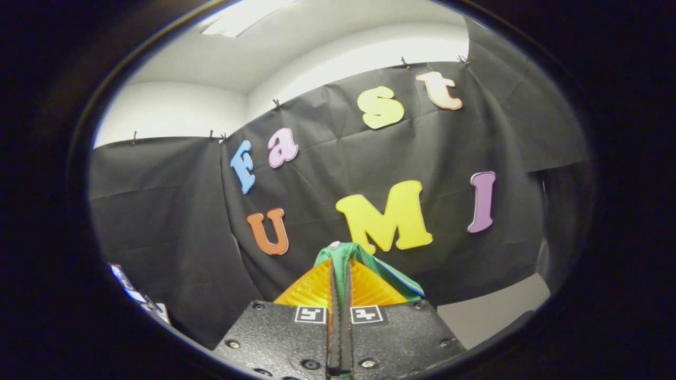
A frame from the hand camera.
<question>Which object lies further away from the lens, the spot at 410,205 or the spot at 299,251?</question>
<answer>spot at 299,251</answer>
<question>Which is closer: the spot at 260,159, the spot at 460,183?</question>
<answer>spot at 460,183</answer>
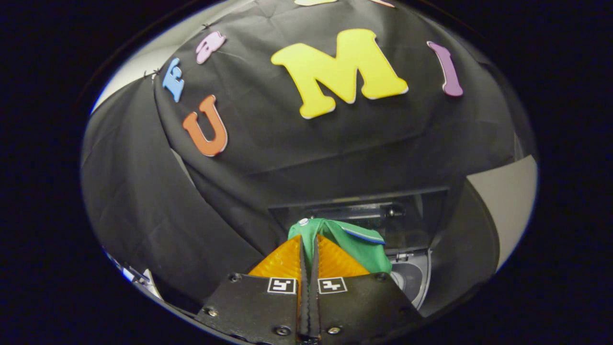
<question>Which is closer: the spot at 225,210, the spot at 336,158?</question>
<answer>spot at 336,158</answer>
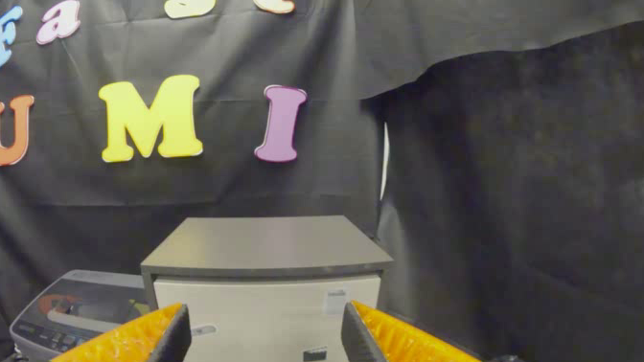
<question>Which is closer: the spot at 106,145, the spot at 537,141?</question>
<answer>spot at 537,141</answer>
